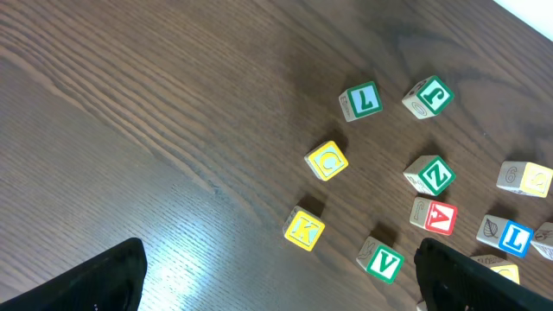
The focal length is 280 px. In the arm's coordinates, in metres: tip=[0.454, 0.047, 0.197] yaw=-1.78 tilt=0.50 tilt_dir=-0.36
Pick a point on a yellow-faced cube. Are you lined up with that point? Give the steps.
Yellow-faced cube: pixel (325, 159)
Spot straight below the gripper: (262, 195)
Gap right in the picture ≈ 0.059 m
Gap up in the picture ≈ 0.038 m
Picture right, in the arm's axes = (cos(yaw), sin(yaw)) = (cos(-1.78), sin(-1.78)) = (-0.208, -0.978)
Picture up, in the arm's axes = (-sin(yaw), cos(yaw)) = (0.978, -0.208)
Move = gap right × picture right + gap up × picture up = 0.059 × (-0.208, -0.978) + 0.038 × (0.978, -0.208) = (0.025, -0.066) m
Goal = tip + move = (0.454, 0.047) + (0.025, -0.066) = (0.479, -0.019) m
Length of the move = √(0.025² + (-0.066)²) = 0.071 m
Lined up (within 0.02 m)? 0.071 ≥ 0.02, so no
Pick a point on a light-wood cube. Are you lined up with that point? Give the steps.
Light-wood cube: pixel (524, 177)
Spot straight below the gripper: (262, 195)
Gap right in the picture ≈ 0.267 m
Gap up in the picture ≈ 0.021 m
Picture right, in the arm's axes = (cos(yaw), sin(yaw)) = (cos(-1.78), sin(-1.78)) = (-0.208, -0.978)
Picture up, in the arm's axes = (-sin(yaw), cos(yaw)) = (0.978, -0.208)
Move = gap right × picture right + gap up × picture up = 0.267 × (-0.208, -0.978) + 0.021 × (0.978, -0.208) = (-0.035, -0.265) m
Goal = tip + move = (0.454, 0.047) + (-0.035, -0.265) = (0.419, -0.218) m
Length of the move = √((-0.035)² + (-0.265)²) = 0.267 m
Lined up (within 0.02 m)? 0.267 ≥ 0.02, so no
